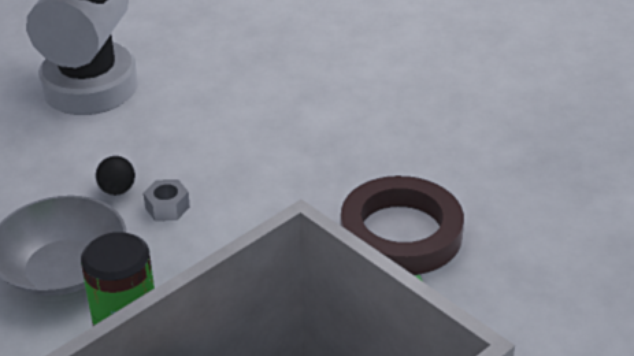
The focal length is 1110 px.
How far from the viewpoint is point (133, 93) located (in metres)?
1.23

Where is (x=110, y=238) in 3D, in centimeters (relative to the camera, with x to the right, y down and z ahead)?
(-16.0, 4.7, 85.3)

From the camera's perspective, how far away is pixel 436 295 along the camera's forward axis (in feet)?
2.48

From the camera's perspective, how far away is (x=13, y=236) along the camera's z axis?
1.02 metres

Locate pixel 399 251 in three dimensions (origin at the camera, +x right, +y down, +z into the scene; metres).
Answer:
(0.073, 0.065, 1.001)

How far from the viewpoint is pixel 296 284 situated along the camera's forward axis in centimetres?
86.2

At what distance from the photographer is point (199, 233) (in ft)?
3.47

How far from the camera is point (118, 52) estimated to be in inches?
48.91

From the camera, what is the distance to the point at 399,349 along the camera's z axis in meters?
0.81

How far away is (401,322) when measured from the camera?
0.79 metres

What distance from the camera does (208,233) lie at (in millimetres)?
1057
